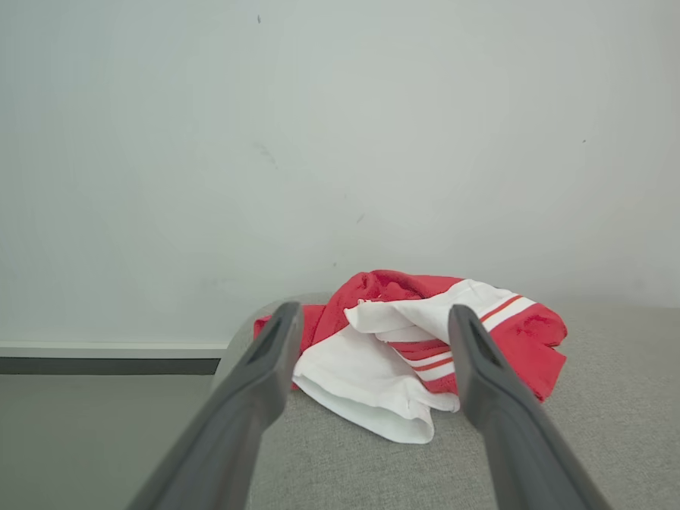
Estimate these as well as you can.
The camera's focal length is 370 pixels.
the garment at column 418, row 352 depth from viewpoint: 262 mm
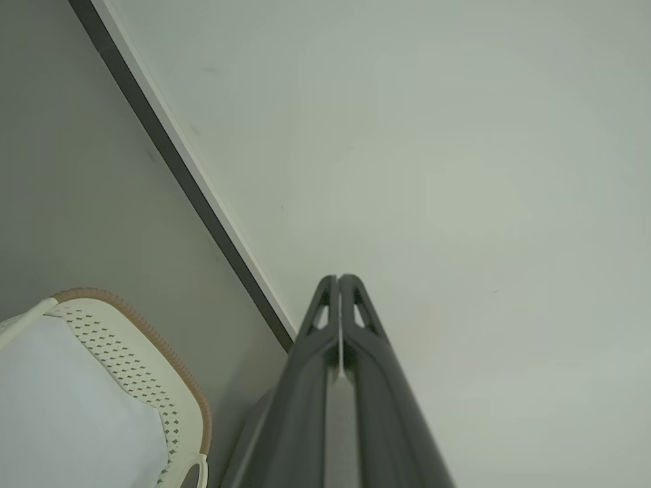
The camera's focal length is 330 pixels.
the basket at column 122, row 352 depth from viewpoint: 432 mm
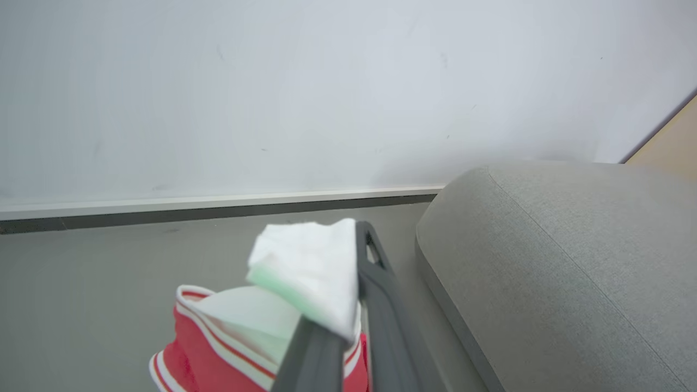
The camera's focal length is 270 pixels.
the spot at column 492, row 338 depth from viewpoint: 457 mm
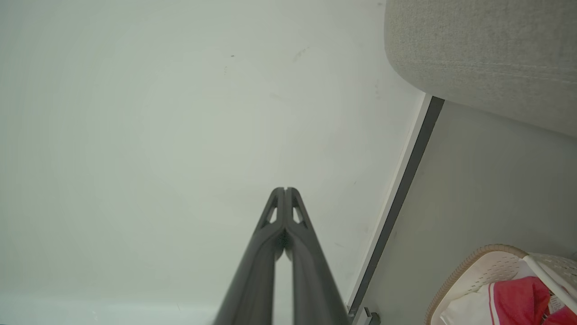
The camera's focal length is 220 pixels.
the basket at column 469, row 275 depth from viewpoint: 394 mm
